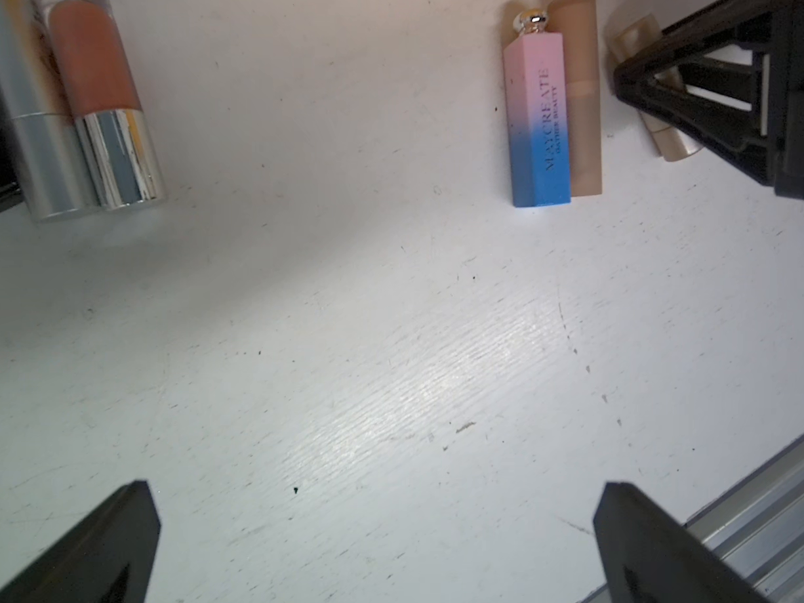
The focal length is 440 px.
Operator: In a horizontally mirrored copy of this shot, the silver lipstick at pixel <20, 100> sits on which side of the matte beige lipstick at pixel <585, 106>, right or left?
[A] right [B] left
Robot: [A]
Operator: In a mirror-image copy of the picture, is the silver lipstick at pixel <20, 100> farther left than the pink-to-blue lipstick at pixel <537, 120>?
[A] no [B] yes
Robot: [A]
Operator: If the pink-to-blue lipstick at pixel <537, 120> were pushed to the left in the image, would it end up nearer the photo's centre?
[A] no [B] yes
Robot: [B]
